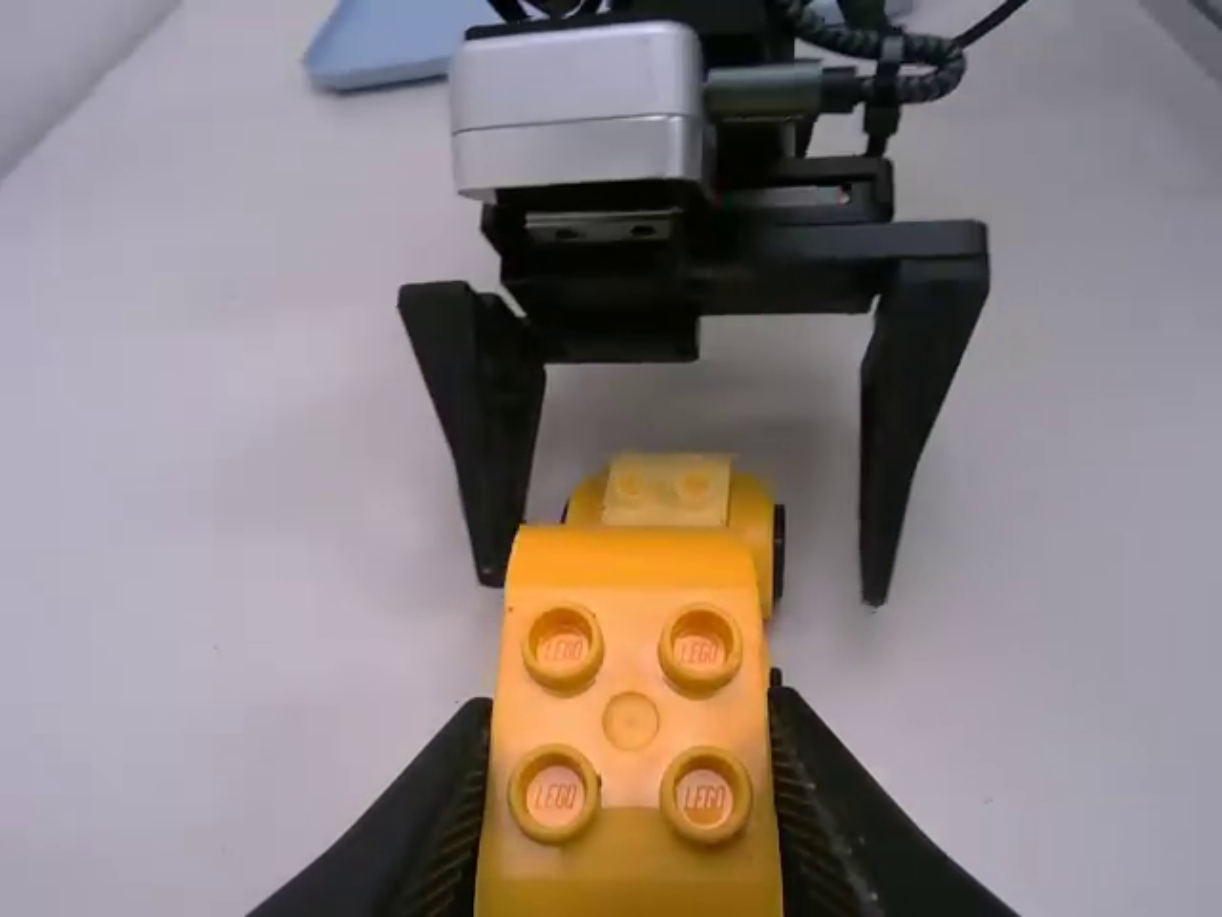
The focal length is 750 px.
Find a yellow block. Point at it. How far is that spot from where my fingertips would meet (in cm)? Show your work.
Where the fingertips would meet: pixel (631, 736), depth ~ 9.5 cm
Yellow block: pixel (631, 768), depth ~ 8.3 cm
Forward = object depth - fingertip depth = 8.3 - 9.5 = -1.2 cm
Right of the fingertips ~ 0.0 cm
Down from the fingertips ~ -0.1 cm
Distance = sqrt(forward**2 + right**2 + down**2) = sqrt((-1.2)**2 + 0.0**2 + (-0.1)**2) = 1.2 cm
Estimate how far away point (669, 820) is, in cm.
7.8
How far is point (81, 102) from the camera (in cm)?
54.0
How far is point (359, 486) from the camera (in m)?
0.26
